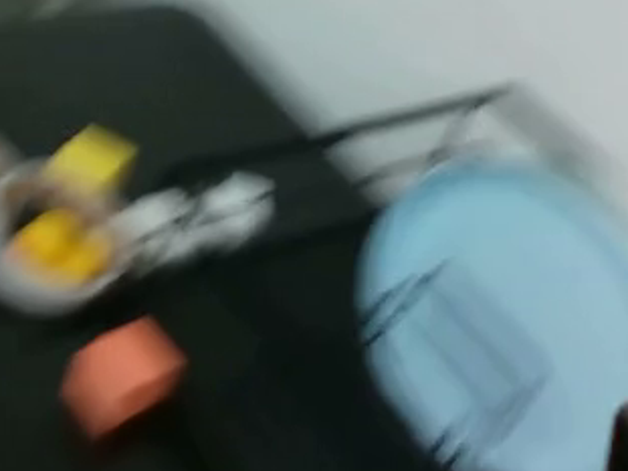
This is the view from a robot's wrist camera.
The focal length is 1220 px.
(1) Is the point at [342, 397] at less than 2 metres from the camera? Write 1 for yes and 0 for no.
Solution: 1
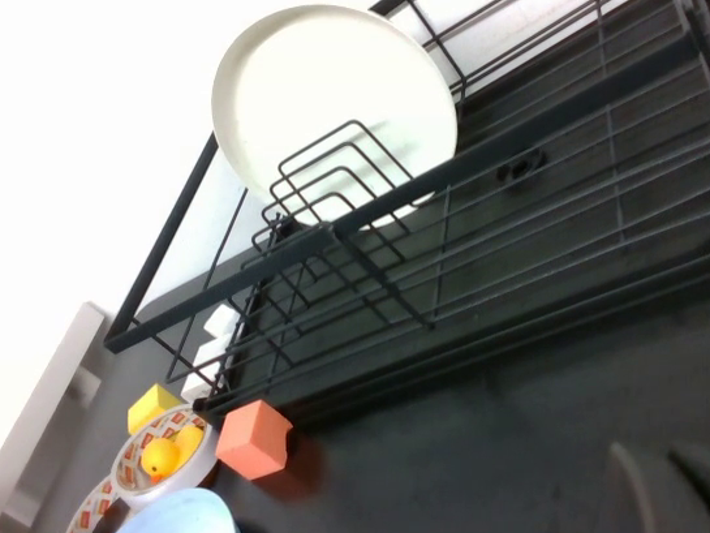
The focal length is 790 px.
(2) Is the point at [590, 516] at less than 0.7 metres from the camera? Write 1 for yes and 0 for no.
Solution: 1
